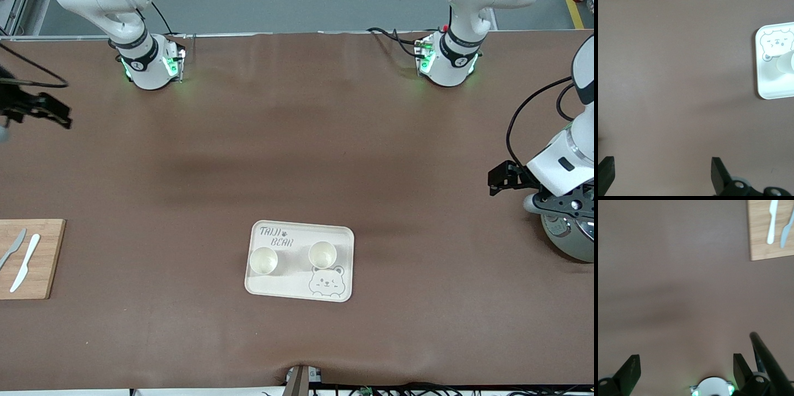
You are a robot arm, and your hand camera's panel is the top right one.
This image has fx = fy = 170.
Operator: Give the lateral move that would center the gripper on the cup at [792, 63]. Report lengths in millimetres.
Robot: Estimate: 322 millimetres to the right.
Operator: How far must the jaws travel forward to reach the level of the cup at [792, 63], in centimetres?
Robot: 27.4 centimetres along the approach axis.
